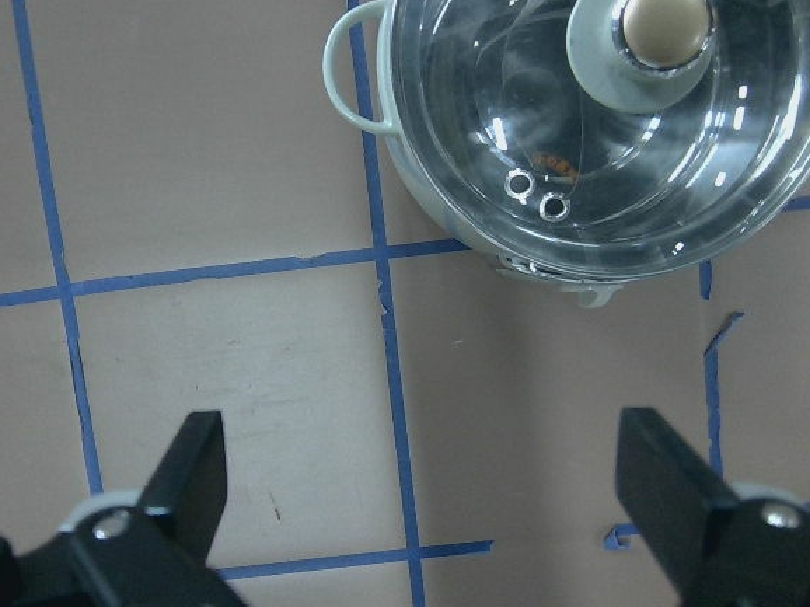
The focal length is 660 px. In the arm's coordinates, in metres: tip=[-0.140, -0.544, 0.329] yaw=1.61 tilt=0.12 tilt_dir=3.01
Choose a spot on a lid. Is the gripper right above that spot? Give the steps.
Lid: pixel (600, 91)
Where the gripper would land: (389, 282)
Error right in the picture ≈ 0.096 m
Error up in the picture ≈ 0.107 m
Picture right, in the arm's axes = (cos(yaw), sin(yaw)) = (cos(1.61), sin(1.61)) = (-0.039, 0.999)
Picture up, in the arm's axes = (-sin(yaw), cos(yaw)) = (-0.999, -0.039)
Move = error right × picture right + error up × picture up = 0.096 × (-0.039, 0.999) + 0.107 × (-0.999, -0.039) = (-0.111, 0.092) m
New position = tip + move = (-0.140, -0.544) + (-0.111, 0.092) = (-0.251, -0.452) m
Distance to move = √((-0.111)² + 0.092²) = 0.144 m
Lined up (within 0.02 m)? 0.144 ≥ 0.02, so no
